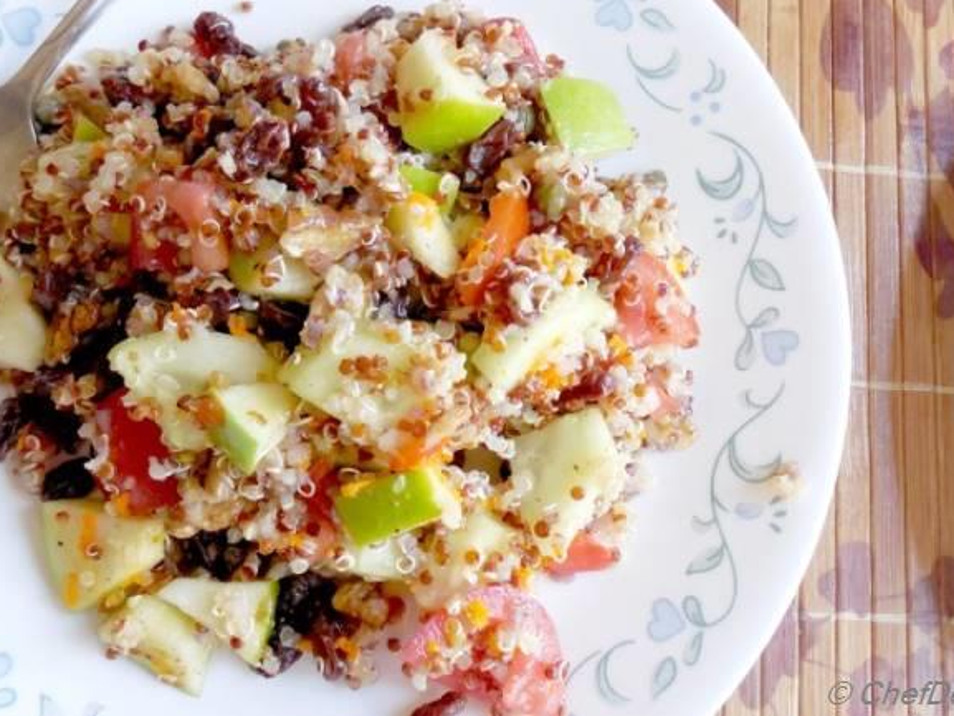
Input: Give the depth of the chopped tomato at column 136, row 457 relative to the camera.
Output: The depth is 35.6 cm.
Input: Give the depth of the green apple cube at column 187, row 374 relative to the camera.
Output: The depth is 34.9 cm.
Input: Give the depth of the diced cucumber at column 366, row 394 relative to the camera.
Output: The depth is 34.5 cm.
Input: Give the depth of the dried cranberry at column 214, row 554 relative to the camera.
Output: The depth is 36.1 cm.
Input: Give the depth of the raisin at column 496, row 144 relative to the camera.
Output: The depth is 37.1 cm.
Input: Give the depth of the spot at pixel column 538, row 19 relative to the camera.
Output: The depth is 40.0 cm.
